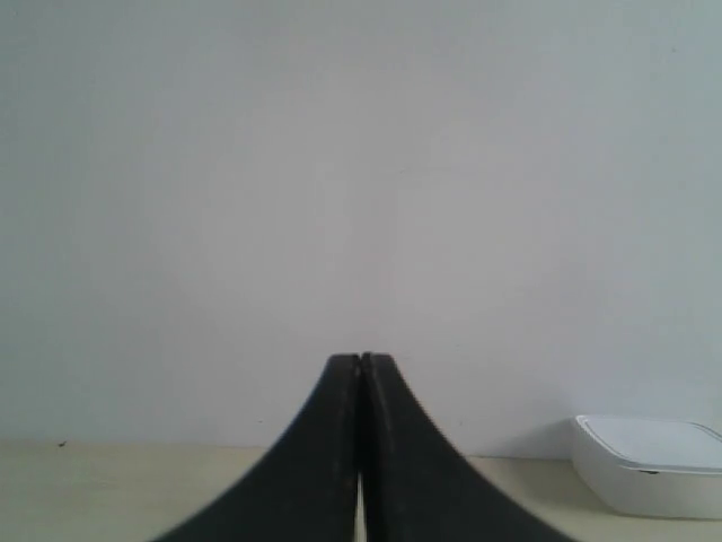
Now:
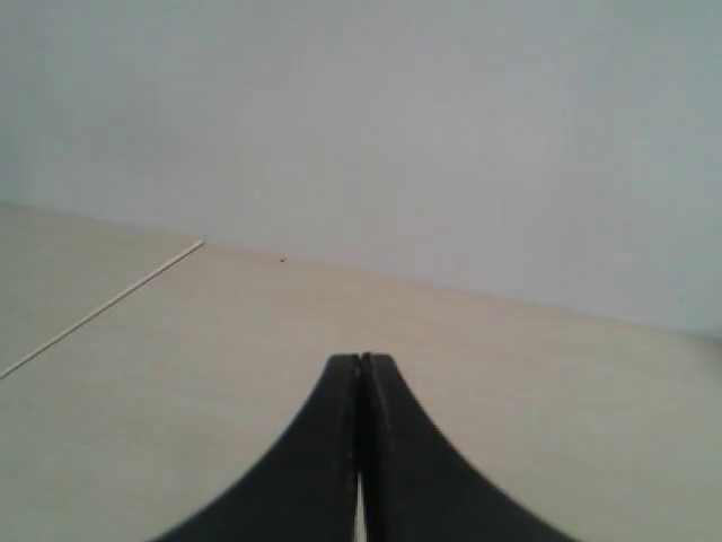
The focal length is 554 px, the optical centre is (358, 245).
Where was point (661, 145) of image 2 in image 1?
[417, 292]
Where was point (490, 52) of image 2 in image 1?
[264, 222]
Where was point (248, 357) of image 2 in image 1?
out of view
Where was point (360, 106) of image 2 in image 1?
[143, 275]
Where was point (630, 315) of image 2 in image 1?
hidden
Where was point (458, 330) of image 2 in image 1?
hidden
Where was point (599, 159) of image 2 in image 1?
[370, 308]
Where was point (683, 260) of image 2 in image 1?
[452, 389]
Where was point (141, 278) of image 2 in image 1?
out of view
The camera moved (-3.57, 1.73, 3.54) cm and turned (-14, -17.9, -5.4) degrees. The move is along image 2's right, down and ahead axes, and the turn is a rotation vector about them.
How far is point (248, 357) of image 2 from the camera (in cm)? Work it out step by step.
Match in image 1: out of view, so can't triangulate
Depth by eye ≈ 51.5 cm
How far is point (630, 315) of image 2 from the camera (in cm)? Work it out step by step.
Match in image 1: hidden, so can't triangulate
Depth by eye ≈ 64.2 cm
